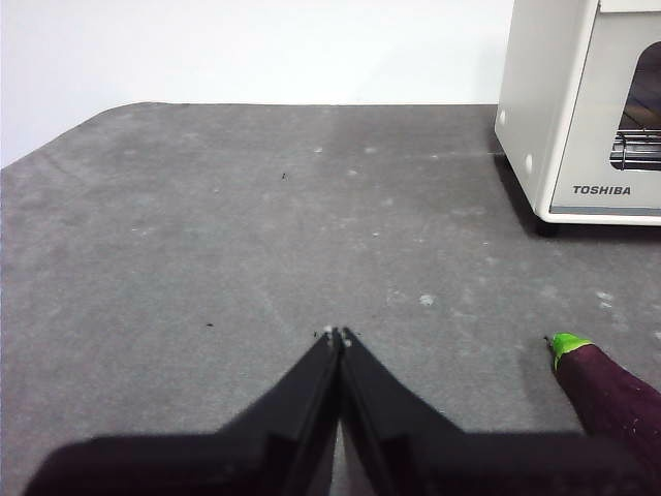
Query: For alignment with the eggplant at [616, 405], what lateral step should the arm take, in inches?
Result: Right 5.2 in
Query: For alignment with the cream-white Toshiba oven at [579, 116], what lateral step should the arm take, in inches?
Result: Right 6.5 in
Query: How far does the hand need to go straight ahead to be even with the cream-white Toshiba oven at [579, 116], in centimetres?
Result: Around 23.1 cm
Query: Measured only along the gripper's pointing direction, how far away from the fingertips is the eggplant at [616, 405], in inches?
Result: Around 3.1 in
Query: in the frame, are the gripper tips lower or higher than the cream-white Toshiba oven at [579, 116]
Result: Lower
